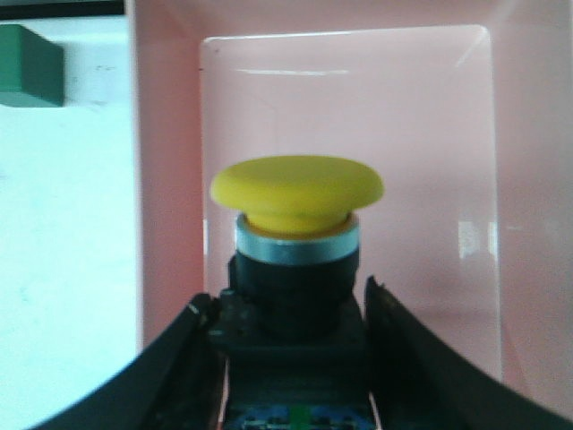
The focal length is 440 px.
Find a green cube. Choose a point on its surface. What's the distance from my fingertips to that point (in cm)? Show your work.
Where the fingertips would meet: at (295, 325), depth ≈ 11.7 cm
Green cube: at (30, 60), depth ≈ 32.0 cm
Forward = object depth - fingertip depth = 32.0 - 11.7 = 20.3 cm
Right of the fingertips ≈ -18.5 cm
Down from the fingertips ≈ -13.6 cm
Distance = sqrt(forward^2 + right^2 + down^2) = sqrt(20.3^2 + (-18.5)^2 + (-13.6)^2) = 30.6 cm
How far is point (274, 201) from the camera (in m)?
0.086
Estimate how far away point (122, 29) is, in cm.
35.4
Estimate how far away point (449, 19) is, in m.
0.314
